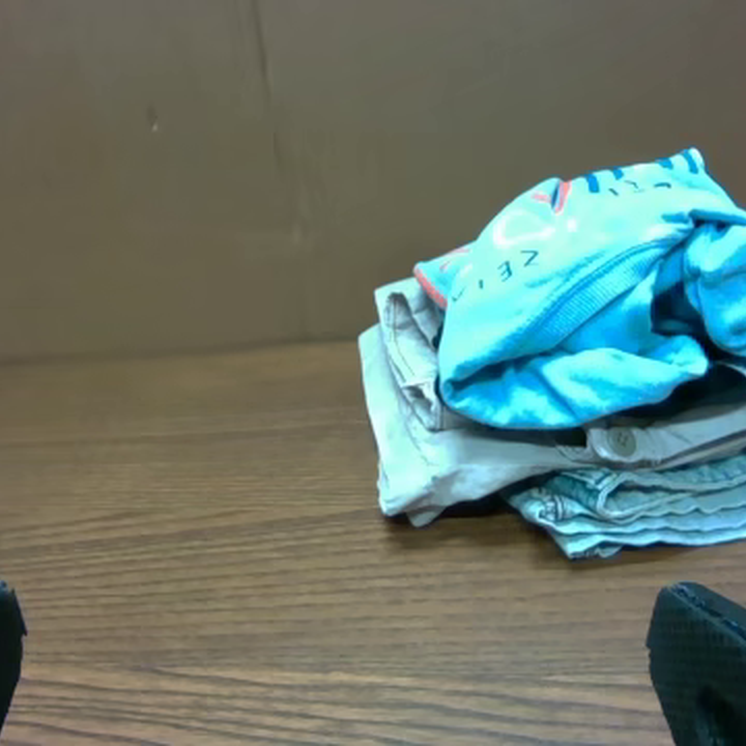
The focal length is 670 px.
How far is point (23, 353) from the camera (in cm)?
69.5
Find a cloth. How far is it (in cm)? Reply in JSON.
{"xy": [705, 504], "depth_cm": 34.3}
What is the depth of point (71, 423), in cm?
56.5
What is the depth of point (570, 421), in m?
0.323
